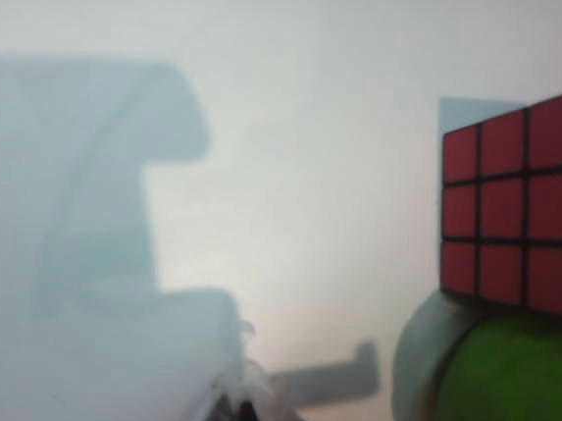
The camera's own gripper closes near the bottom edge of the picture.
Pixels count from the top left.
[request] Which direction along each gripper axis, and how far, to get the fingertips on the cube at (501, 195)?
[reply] Right 75 millimetres; up 26 millimetres; forward 57 millimetres.
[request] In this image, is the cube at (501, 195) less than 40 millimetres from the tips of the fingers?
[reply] No.
